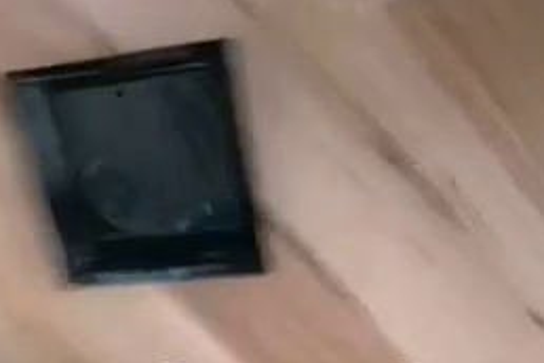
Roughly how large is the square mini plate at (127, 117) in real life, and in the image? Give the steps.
True span ≈ 6.3 cm
Edges: (117, 57), (153, 278)
Span in the image = sqrt((153 - 117)^2 + (278 - 57)^2) = 224 px
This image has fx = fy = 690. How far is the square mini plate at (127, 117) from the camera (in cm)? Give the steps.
Depth = focal length * true span / span in the image = 690 * 6.3 / 224 = 19.4 cm
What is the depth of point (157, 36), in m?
0.174
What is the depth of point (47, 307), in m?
0.222
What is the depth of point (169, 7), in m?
0.169
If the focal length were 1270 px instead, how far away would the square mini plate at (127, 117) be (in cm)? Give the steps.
Depth = focal length * true span / span in the image = 1270 * 6.3 / 224 = 35.7 cm
